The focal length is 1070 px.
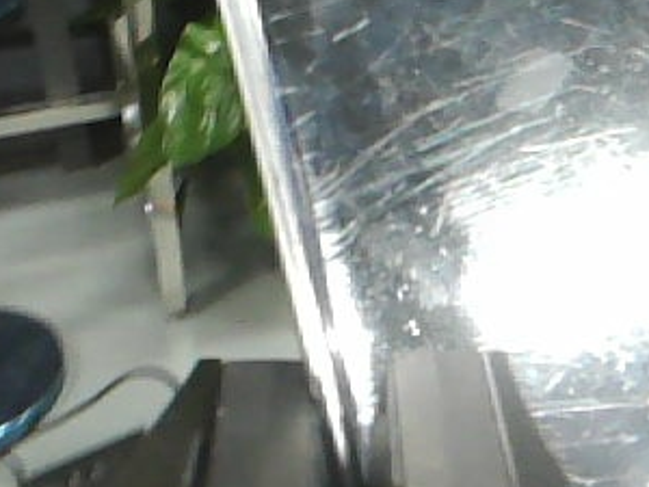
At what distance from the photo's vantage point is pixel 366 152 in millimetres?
166

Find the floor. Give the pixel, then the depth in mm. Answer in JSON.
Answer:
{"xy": [53, 237], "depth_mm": 1773}

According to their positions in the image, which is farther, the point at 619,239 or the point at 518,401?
the point at 619,239

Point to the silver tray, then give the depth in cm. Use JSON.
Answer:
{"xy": [639, 76], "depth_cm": 17.6}

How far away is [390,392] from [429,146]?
66mm

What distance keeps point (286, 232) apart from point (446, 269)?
0.04 meters

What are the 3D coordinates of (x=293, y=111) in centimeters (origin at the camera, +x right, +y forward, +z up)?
(-0.5, 16.5, 2.1)

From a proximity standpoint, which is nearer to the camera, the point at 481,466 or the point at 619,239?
the point at 481,466

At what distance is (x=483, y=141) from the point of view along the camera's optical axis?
0.551ft

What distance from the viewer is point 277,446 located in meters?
0.10

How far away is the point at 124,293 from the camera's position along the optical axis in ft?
5.45

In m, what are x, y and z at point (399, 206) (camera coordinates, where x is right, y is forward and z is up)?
(0.011, 0.164, 0.006)

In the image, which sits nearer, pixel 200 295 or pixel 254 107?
pixel 254 107

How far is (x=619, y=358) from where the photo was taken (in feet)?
0.56

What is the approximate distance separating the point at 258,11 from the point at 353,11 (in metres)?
0.02

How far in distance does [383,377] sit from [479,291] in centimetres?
4.4

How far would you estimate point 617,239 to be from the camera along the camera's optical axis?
171mm

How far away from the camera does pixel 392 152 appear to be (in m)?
0.17

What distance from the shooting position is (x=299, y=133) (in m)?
0.17
